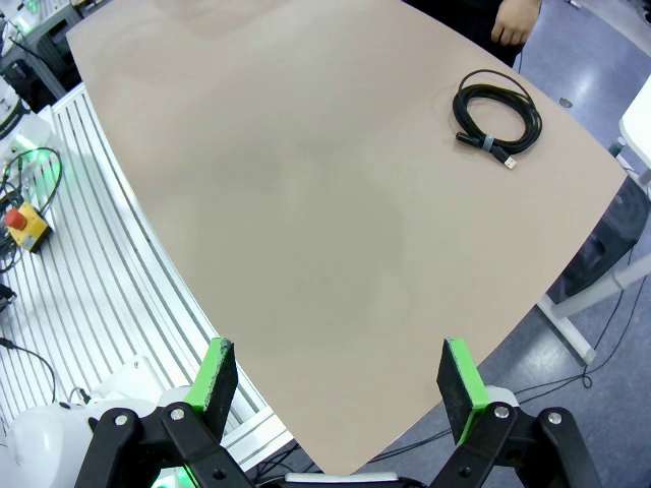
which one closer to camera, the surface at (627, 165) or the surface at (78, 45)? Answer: The surface at (78, 45)
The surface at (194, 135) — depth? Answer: Approximately 0.498 meters
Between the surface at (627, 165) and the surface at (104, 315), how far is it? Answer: Approximately 2.165 meters
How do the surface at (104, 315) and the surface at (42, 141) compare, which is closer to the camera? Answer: The surface at (104, 315)
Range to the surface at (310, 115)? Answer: Approximately 0.493 meters
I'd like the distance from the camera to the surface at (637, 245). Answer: Approximately 1.277 meters
